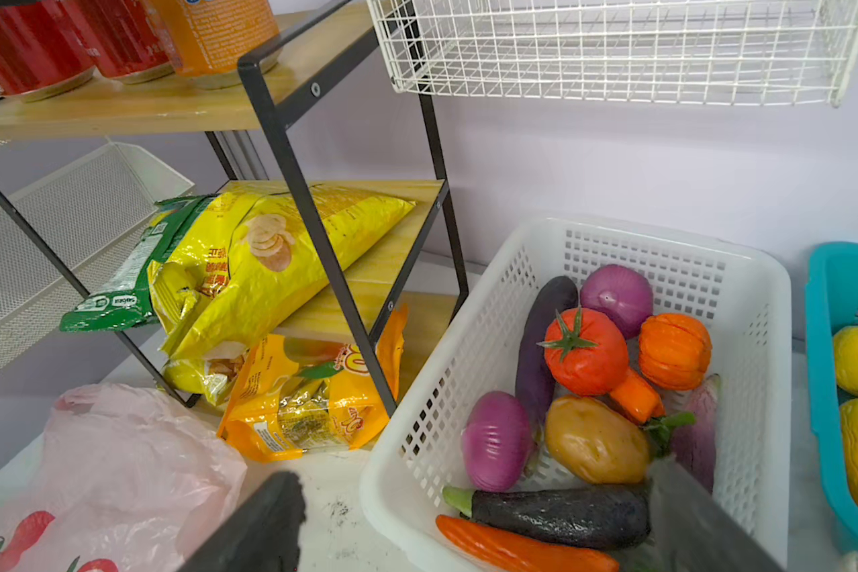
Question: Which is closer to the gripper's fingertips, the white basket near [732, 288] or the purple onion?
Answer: purple onion

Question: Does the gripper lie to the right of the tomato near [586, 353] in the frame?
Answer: No

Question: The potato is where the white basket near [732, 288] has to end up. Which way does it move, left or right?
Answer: left

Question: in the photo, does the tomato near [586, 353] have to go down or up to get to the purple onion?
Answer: down

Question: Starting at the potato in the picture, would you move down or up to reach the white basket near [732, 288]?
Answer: up

